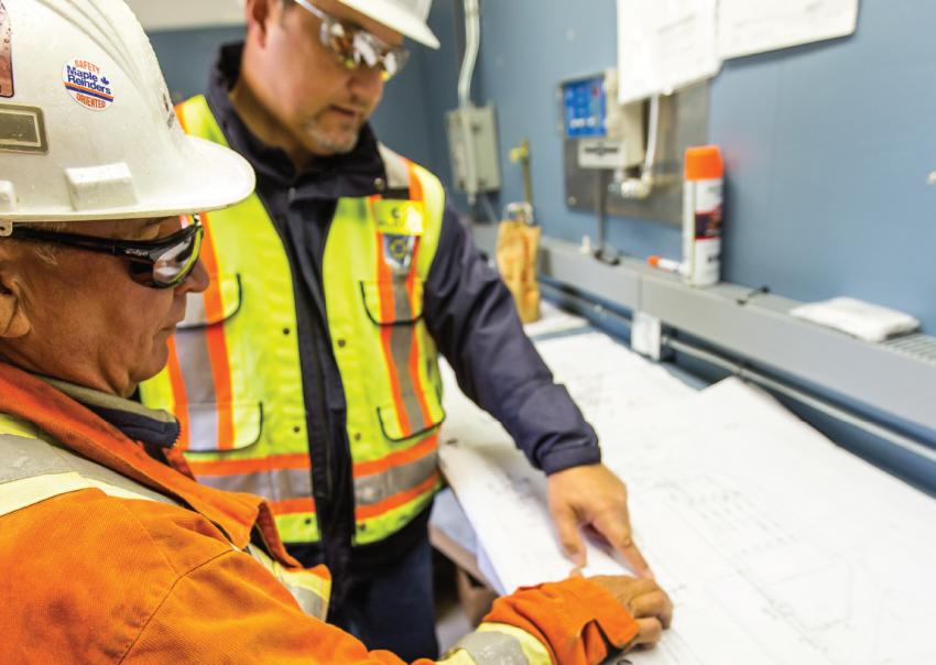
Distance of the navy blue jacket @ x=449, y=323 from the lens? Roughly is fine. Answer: approx. 43 inches
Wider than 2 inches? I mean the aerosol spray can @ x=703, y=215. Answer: yes
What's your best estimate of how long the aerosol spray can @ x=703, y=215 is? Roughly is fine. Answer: approx. 9 inches
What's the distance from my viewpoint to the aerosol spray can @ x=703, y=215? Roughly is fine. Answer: approx. 46 inches
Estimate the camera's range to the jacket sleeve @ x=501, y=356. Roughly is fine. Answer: approx. 41 inches
